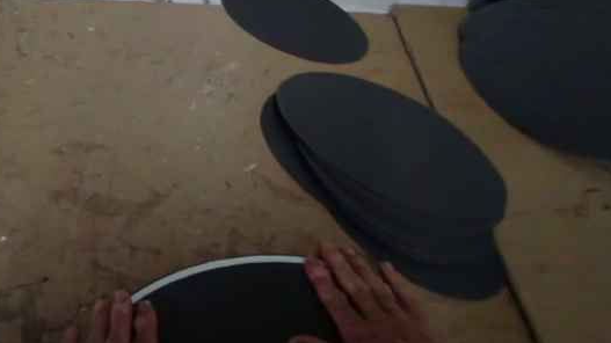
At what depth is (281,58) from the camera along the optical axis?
0.458 m

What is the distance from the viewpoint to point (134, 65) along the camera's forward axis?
0.395 m

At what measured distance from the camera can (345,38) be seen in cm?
49.8

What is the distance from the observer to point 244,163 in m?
0.399

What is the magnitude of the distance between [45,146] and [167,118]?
0.468 feet

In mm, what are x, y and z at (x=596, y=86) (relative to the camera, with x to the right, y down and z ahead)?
(306, -134, 520)

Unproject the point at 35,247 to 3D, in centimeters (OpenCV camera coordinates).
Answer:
(-24.7, 10.3, 30.7)

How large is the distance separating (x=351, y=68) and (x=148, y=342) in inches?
16.95

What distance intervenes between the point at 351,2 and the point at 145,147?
1.346 ft

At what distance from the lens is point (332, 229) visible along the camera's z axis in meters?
0.402

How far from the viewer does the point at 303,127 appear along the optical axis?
400mm

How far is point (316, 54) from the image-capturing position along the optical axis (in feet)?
1.559

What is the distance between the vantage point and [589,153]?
20.42 inches

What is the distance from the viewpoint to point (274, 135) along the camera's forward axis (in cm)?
41.3

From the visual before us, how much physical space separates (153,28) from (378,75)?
0.301 m

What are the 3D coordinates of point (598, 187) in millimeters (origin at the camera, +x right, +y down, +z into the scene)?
(280, 10, 507)
